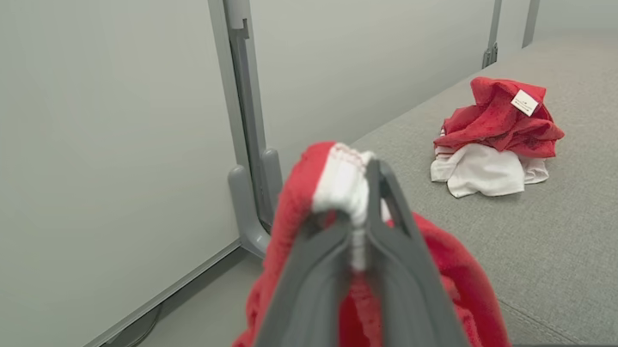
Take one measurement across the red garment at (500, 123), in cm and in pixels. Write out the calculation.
True size ≈ 8.1 cm
Endpoints: (498, 149), (505, 80)
Size in pixels = √((505 - 498)² + (149 - 80)²) = 69 px
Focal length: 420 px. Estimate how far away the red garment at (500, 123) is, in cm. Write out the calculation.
Depth = focal length × true size / size in pixels = 420 × 8.1 / 69 = 49.3 cm
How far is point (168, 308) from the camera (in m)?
0.789
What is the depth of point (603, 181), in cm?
50.7
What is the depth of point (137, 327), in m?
0.748
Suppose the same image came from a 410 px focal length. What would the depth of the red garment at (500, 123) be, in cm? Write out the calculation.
Depth = focal length × true size / size in pixels = 410 × 8.1 / 69 = 48.1 cm
